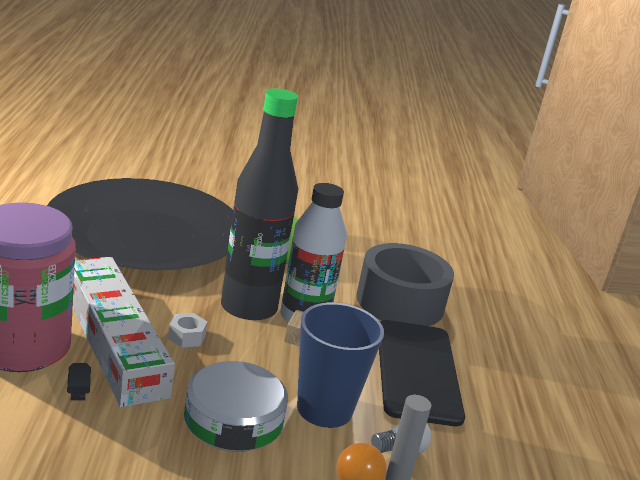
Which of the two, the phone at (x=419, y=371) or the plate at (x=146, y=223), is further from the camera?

the plate

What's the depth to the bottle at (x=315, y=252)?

about 871 millimeters

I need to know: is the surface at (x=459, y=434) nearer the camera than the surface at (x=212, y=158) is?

yes

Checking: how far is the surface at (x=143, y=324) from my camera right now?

about 802 millimeters

